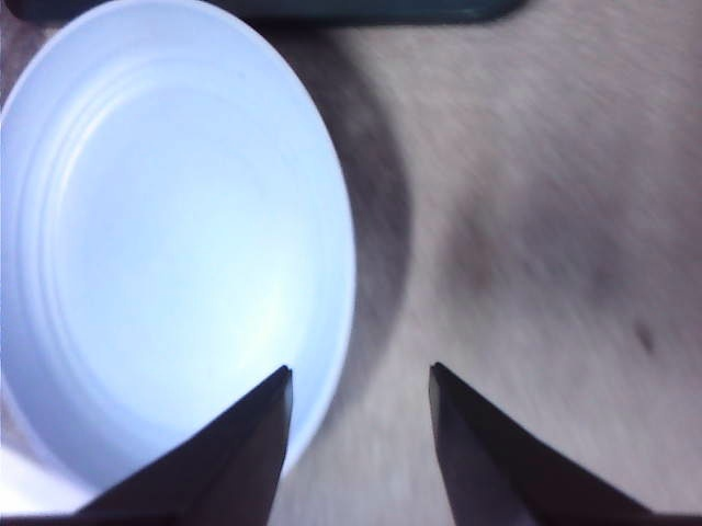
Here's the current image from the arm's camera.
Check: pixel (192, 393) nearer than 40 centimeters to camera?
Yes.

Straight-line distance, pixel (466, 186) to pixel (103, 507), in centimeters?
~13.2 centimeters

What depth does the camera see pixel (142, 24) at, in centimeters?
Somewhere near 19.3 centimeters.

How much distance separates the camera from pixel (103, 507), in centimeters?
That's 6.6 centimeters.

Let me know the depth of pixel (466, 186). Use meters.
Approximately 0.163 meters.

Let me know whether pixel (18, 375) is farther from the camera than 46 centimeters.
No.

